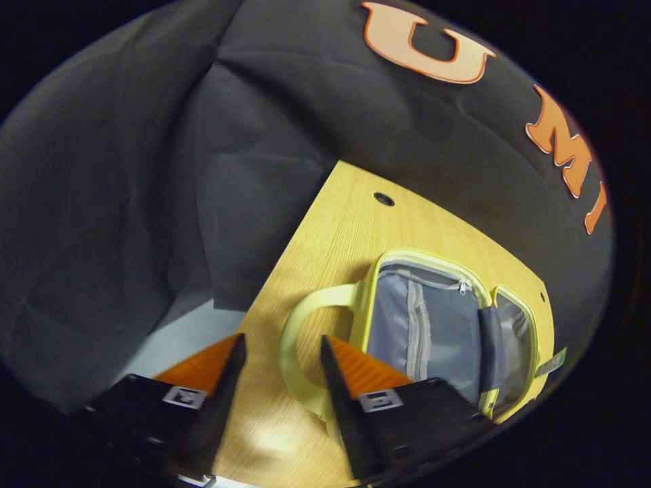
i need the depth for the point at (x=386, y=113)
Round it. about 47 centimeters
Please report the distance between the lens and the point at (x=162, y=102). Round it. about 24 centimeters
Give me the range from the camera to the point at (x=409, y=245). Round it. about 37 centimeters
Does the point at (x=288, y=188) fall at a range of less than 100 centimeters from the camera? yes
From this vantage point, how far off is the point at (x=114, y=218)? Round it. about 28 centimeters
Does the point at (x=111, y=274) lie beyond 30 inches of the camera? no
